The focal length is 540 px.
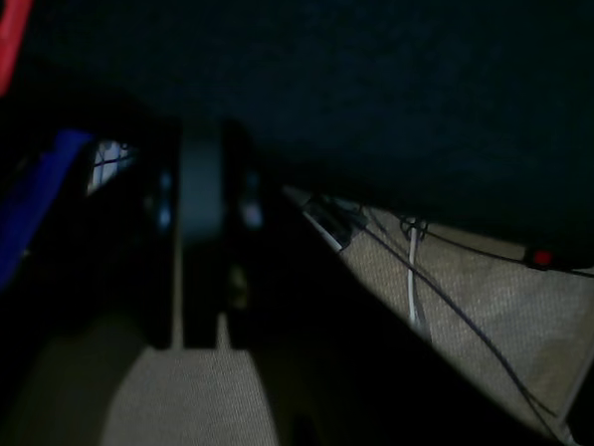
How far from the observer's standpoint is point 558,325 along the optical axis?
2.910 feet

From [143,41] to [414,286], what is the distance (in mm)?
828

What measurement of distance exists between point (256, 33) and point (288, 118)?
0.021 m

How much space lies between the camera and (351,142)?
0.418ft

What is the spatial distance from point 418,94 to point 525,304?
83.5 centimetres

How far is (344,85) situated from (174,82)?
42 millimetres

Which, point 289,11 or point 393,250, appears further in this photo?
point 393,250

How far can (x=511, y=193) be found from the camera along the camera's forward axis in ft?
0.407

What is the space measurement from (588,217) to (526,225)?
0.011m

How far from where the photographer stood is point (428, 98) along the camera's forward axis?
0.121 metres

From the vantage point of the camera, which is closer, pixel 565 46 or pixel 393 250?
pixel 565 46

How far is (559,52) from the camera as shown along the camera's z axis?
11.4 centimetres

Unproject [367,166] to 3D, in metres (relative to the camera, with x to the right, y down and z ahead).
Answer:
(0.015, -0.013, 0.129)

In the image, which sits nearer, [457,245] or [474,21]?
[474,21]

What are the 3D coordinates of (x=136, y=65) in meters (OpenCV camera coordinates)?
(-0.041, -0.040, 0.131)

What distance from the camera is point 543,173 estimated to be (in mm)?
121

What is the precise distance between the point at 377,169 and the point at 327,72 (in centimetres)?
2.5

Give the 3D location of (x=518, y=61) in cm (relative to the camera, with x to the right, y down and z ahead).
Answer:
(4.3, -3.3, 11.6)

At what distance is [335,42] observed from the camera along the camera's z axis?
121 millimetres

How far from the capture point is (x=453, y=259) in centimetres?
88.8

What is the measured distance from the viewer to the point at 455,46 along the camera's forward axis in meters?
0.117
